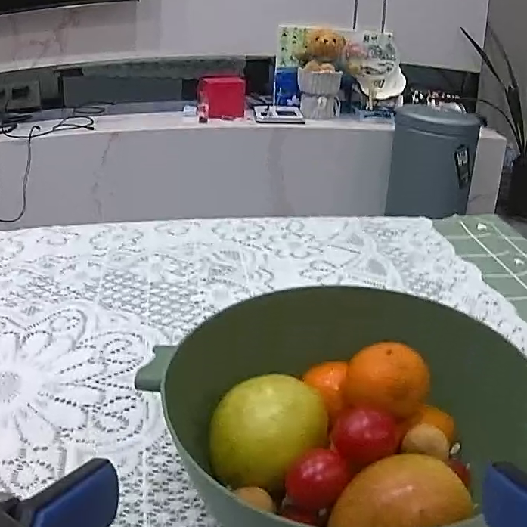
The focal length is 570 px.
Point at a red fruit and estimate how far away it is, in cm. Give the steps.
Location: (317, 478)
Endpoints: (297, 505), (336, 452)
Size in pixels = √((336 - 297)² + (505 - 452)²) = 66 px
Real size ≈ 3.2 cm
Depth = focal length × real size / size in pixels = 570 × 3.2 / 66 = 27.6 cm
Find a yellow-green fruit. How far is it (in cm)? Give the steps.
Location: (271, 416)
Endpoints: (223, 396), (295, 460)
Size in pixels = √((295 - 223)² + (460 - 396)²) = 96 px
Real size ≈ 5.2 cm
Depth = focal length × real size / size in pixels = 570 × 5.2 / 96 = 30.9 cm
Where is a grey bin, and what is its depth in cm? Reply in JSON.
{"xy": [434, 147], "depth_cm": 148.4}
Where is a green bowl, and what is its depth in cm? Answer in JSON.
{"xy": [506, 410], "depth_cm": 30.7}
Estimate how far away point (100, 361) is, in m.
0.416
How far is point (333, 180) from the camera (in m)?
1.722
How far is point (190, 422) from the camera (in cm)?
28.6
